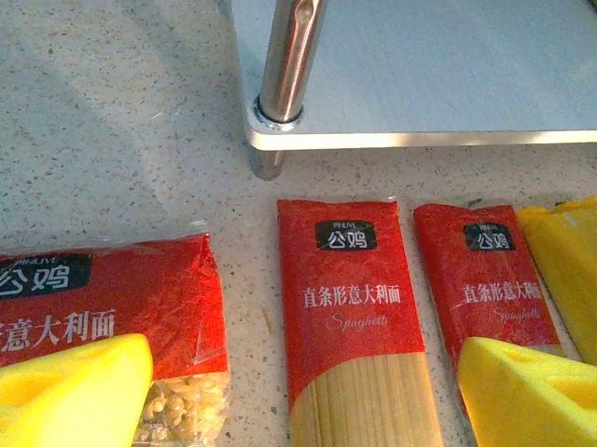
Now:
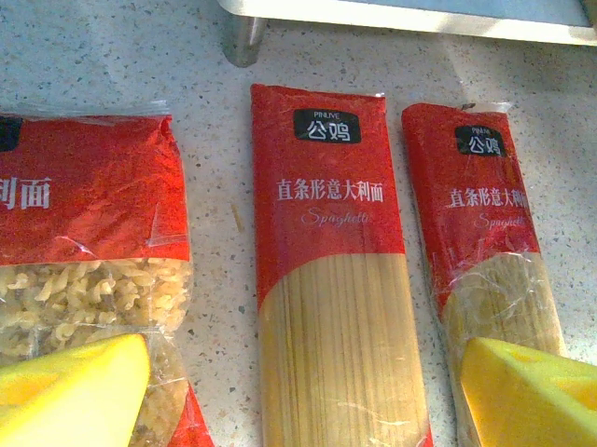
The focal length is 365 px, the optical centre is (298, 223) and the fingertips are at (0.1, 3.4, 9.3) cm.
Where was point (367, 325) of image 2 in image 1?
[392, 425]
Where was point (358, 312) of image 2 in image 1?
[383, 412]
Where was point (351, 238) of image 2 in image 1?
[372, 341]
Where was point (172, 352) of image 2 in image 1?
out of view
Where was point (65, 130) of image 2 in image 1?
[125, 262]
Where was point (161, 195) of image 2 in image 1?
[204, 314]
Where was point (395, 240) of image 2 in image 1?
[413, 339]
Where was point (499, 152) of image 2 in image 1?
[508, 246]
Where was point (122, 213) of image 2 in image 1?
[172, 336]
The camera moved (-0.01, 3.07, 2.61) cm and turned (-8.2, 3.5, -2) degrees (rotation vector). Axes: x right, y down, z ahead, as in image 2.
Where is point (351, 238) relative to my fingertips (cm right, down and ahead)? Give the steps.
Match in image 1: (372, 341)
Lens distortion: small
Corrected for the turn = (372, 341) rotated by (8.2, -3.5, 2) degrees = (344, 287)
Shift in y = 287 - 238 = 49 px
Pixels from centre = 287 - 223 = 64 px
Depth = (focal length · move down - pixels from centre · move ahead) / shift = (365 · 3.07 - 64 · 2.61) / 49 = (1120.55 - 167.04) / 49 = 953.51 / 49 = 19.5 cm
Right of the camera = (x - centre x) · depth / focal length = (351 - 298) · 19.5 / 365 = 2.8 cm
Down from the camera = (y - centre y) · depth / focal length = (238 - 223) · 19.5 / 365 = 0.8 cm
From the fingertips = (right, down, depth) - fingertips = (2.8, 0.8, 19.5) - (0.1, 3.4, 9.3) = (2.7, -2.6, 10.2) cm
Is that point where the fingertips would close? no
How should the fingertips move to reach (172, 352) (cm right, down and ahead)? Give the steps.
Match in image 1: out of view, so can't triangulate
Depth by eye ≈ 15.1 cm
Right of the camera = (x - centre x) · depth / focal length = (172 - 298) · 15.1 / 365 = -5.2 cm
Down from the camera = (y - centre y) · depth / focal length = (352 - 223) · 15.1 / 365 = 5.3 cm
From the fingertips = (right, down, depth) - fingertips = (-5.2, 5.3, 15.1) - (0.1, 3.4, 9.3) = (-5.3, 1.9, 5.8) cm
Is that point where the fingertips would close? no
